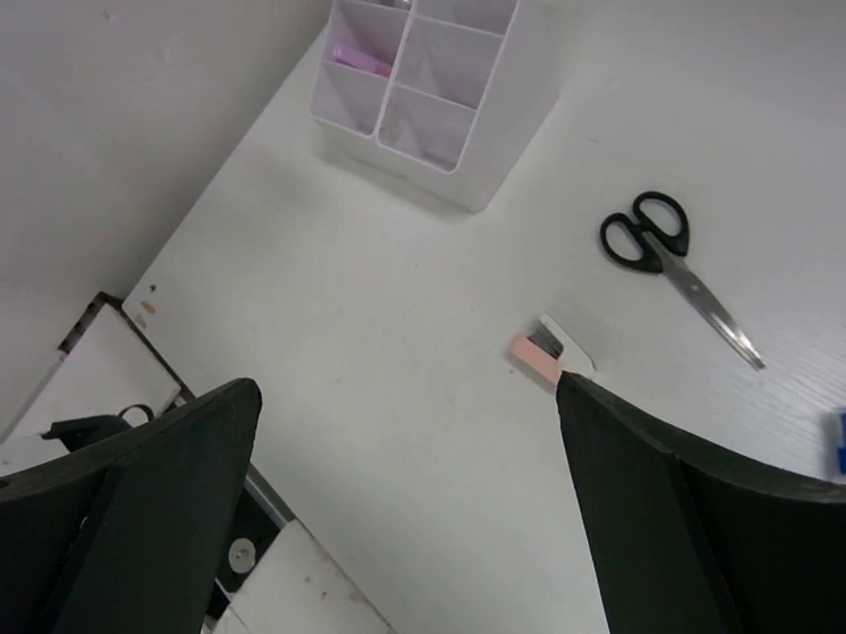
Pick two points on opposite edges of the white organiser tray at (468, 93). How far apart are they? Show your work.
True size ≈ 23.0 cm
Edge pixels: (311, 105), (551, 105)
Size in the image = 551 - 311 = 240 px
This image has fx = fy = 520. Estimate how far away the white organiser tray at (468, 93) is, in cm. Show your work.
Depth = focal length × true size / size in the image = 520 × 23.0 / 240 = 49.8 cm
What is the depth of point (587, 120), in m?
0.461
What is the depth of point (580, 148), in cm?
45.6
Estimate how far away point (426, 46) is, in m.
0.451
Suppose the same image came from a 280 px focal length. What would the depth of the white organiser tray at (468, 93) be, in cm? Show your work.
Depth = focal length × true size / size in the image = 280 × 23.0 / 240 = 26.8 cm
